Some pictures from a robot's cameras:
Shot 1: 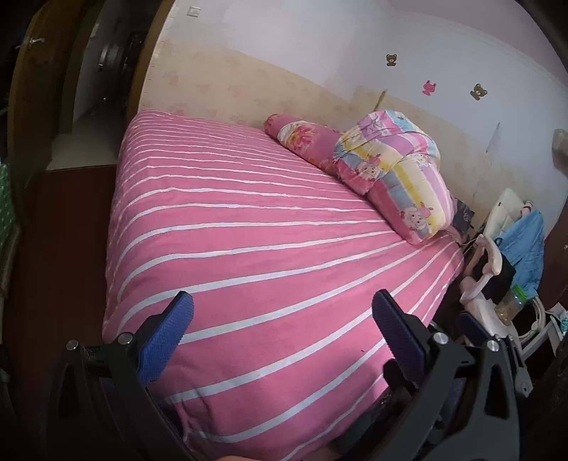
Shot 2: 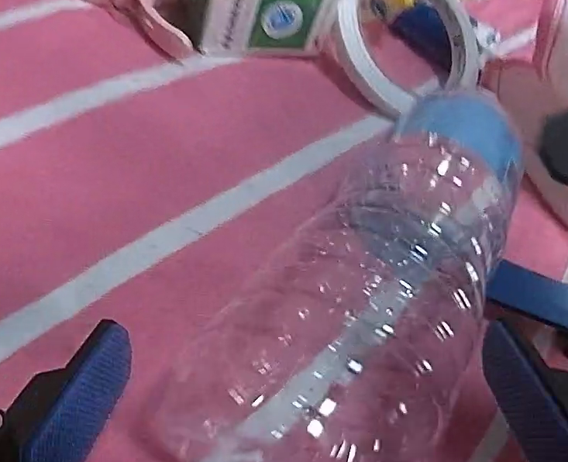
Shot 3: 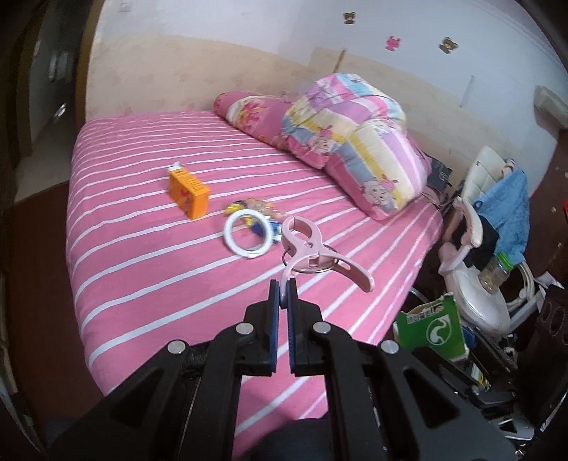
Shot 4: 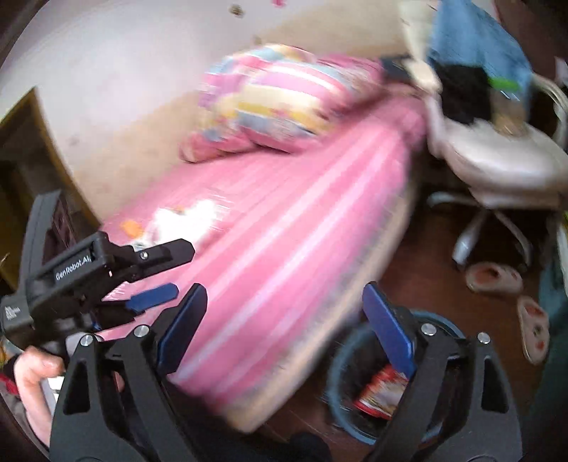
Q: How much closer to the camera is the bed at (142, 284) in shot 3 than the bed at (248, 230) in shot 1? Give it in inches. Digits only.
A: 4.6
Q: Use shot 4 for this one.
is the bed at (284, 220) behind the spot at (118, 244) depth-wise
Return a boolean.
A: false
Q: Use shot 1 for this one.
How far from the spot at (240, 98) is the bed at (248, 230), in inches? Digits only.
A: 61.0
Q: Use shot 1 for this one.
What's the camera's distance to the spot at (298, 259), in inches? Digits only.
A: 16.5
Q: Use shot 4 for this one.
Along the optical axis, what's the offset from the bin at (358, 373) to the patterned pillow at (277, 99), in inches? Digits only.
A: 7.7
